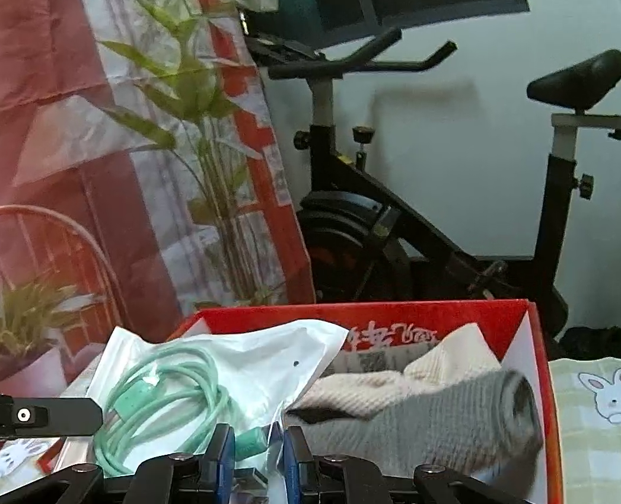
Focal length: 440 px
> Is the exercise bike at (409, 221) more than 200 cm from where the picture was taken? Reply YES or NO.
NO
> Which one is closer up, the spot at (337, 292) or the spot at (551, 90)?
spot at (551, 90)
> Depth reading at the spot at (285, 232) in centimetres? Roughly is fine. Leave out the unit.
108
